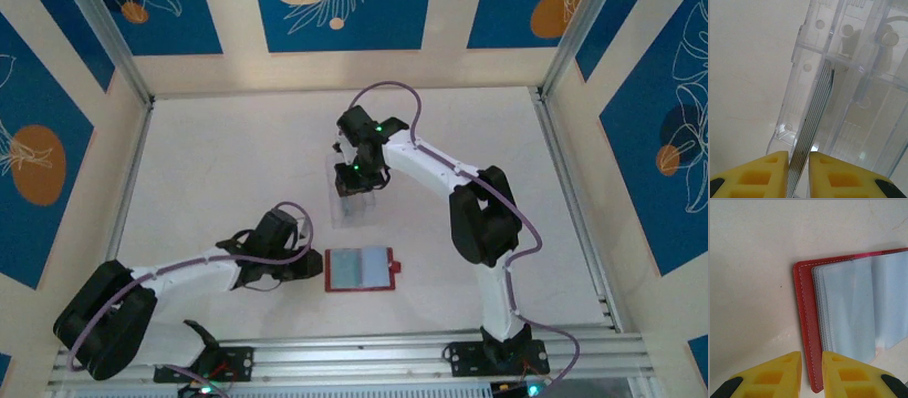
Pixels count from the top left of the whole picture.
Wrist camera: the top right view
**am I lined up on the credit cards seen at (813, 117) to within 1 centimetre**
no

